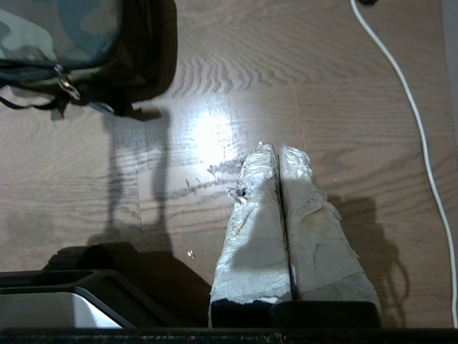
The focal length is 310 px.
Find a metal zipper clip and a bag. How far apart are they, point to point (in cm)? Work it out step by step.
Metal zipper clip: at (65, 84), depth ≈ 46.0 cm
Bag: at (69, 49), depth ≈ 43.3 cm
Gap in the image plane ≈ 4.7 cm
Depth gap = 46.0 − 43.3 = 2.7 cm
Total distance = √(gap in the image plane² + depth gap²) = √(4.7² + 2.7²) = 5.4 cm
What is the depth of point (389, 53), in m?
0.562
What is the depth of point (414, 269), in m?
0.568
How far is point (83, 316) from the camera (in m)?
0.339
